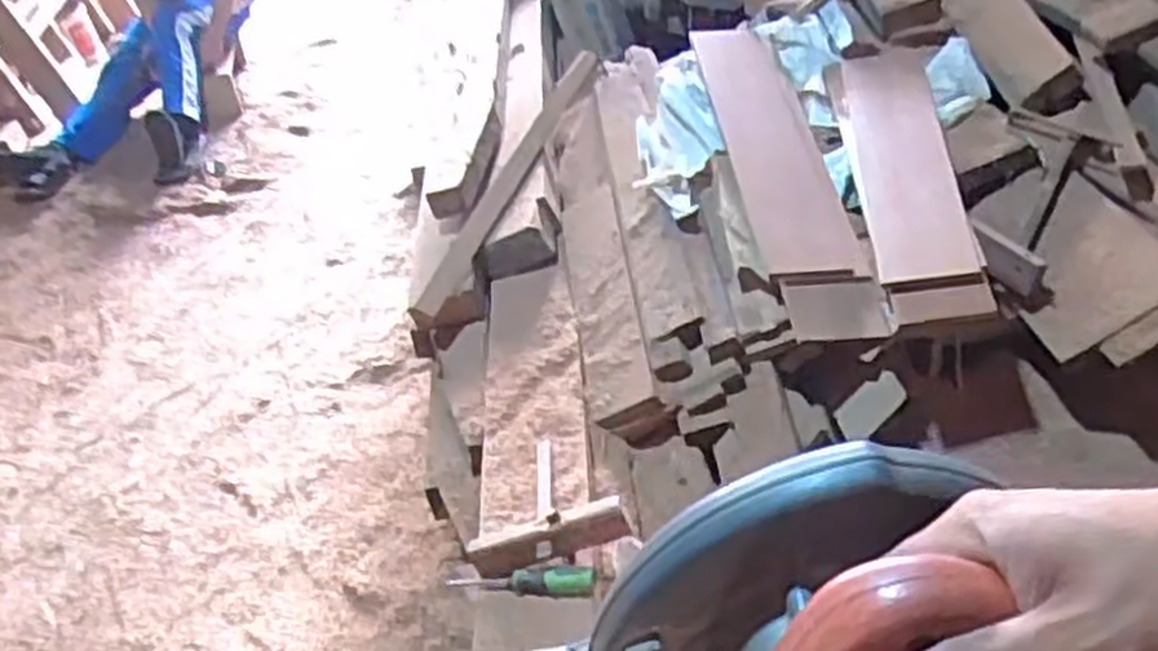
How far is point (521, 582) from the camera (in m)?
1.20
